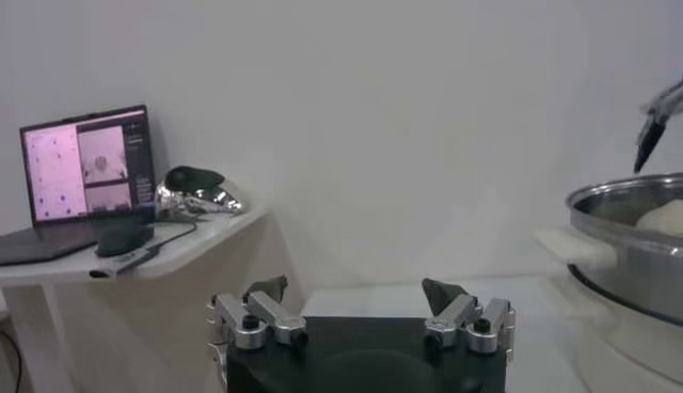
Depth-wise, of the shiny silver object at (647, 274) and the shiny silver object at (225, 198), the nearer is the shiny silver object at (647, 274).
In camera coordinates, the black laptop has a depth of 0.825 m.
